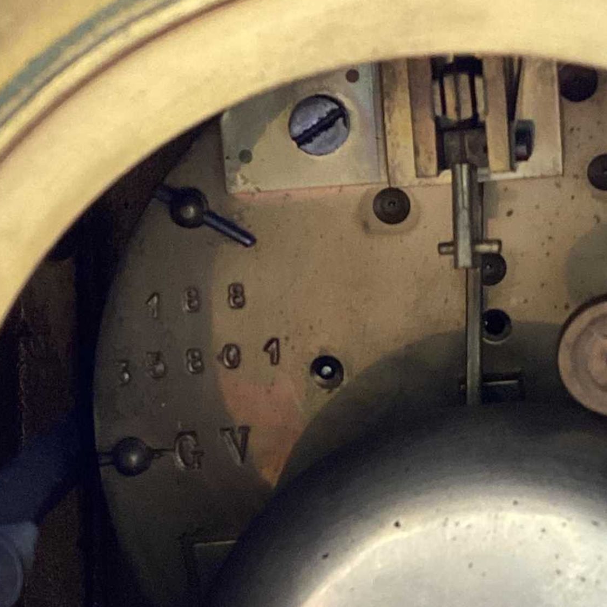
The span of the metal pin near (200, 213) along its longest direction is 13 mm.
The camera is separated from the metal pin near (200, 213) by 201 mm.
